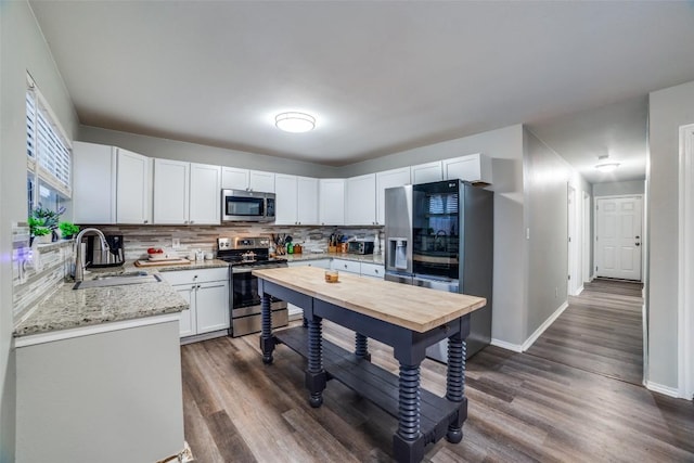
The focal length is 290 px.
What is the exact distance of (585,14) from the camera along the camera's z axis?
1560mm

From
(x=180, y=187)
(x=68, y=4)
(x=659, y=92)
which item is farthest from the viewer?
(x=180, y=187)

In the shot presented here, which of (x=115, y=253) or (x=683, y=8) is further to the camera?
(x=115, y=253)

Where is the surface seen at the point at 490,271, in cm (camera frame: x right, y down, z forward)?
(163, 45, 332)

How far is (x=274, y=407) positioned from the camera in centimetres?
219

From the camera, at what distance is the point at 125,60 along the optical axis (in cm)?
199

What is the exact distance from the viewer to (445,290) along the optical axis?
2.95m

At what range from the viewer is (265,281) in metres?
2.87

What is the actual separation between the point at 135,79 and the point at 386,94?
6.48 feet

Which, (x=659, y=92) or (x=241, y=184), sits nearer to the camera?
(x=659, y=92)

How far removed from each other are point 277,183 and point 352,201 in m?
1.20

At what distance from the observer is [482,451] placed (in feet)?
5.76

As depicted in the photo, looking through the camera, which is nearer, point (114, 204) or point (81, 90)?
point (81, 90)

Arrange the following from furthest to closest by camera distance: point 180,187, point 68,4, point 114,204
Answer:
point 180,187
point 114,204
point 68,4

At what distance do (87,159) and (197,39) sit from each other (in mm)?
2033

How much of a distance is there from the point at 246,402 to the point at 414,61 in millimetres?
2771

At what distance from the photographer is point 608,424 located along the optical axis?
6.62 ft

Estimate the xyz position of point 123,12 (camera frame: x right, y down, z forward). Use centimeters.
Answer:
(-118, -116, 155)

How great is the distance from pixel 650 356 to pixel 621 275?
20.2 ft

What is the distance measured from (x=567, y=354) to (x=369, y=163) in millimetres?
3684

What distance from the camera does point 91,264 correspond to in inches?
115

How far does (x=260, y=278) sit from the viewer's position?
287 centimetres

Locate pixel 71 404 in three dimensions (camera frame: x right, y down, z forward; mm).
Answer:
(-1265, 795, 1343)
